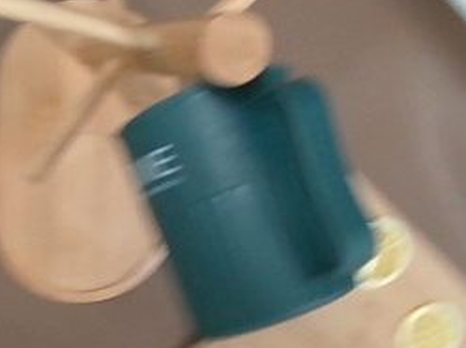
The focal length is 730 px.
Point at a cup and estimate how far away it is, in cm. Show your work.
Position in the image: (255, 206)
Edge pixels: (161, 232), (345, 164)
Apparent size = √((345 - 161)² + (232 - 164)²) = 196 px
Real size ≈ 7.5 cm
Depth = focal length · real size / apparent size = 730 · 7.5 / 196 = 27.9 cm
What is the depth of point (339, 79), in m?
0.569
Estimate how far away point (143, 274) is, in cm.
55.3
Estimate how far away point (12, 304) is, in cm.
54.2
